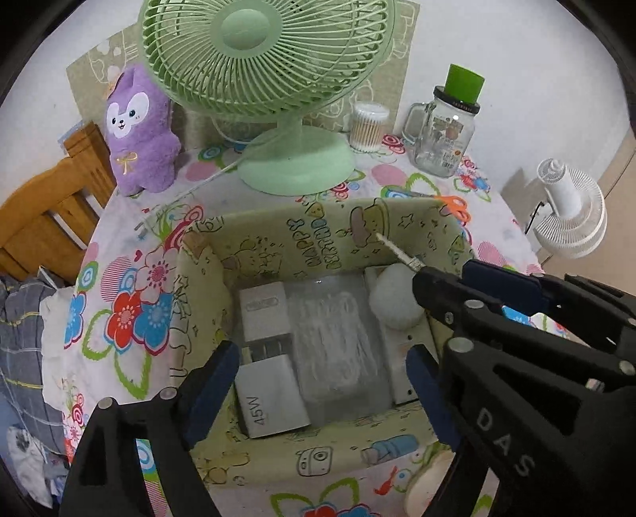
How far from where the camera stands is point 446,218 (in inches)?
6.54

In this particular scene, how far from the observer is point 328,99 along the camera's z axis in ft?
0.596

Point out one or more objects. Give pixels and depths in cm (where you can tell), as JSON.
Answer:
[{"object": "box", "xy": [318, 457], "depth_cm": 8.9}, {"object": "clear tub", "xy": [332, 338]}]

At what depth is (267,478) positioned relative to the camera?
0.080m

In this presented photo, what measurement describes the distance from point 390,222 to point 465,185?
277 mm

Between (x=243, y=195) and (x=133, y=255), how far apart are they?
16.9 cm

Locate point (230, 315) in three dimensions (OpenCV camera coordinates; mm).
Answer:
(-75, 31, 193)

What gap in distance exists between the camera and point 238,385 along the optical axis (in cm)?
16.0

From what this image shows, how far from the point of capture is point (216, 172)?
324 mm

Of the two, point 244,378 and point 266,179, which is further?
point 266,179

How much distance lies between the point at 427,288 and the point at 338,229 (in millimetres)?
86

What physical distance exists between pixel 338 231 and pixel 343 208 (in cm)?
2.1

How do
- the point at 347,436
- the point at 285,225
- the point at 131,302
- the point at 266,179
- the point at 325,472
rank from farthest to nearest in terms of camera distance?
the point at 266,179, the point at 131,302, the point at 285,225, the point at 347,436, the point at 325,472

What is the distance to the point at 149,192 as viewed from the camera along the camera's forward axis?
0.308m

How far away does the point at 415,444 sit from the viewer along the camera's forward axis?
0.089m

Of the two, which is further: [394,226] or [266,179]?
[266,179]

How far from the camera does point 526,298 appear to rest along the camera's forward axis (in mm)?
86

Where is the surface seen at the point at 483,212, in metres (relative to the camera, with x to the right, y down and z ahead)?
(0.255, -0.103, 0.311)
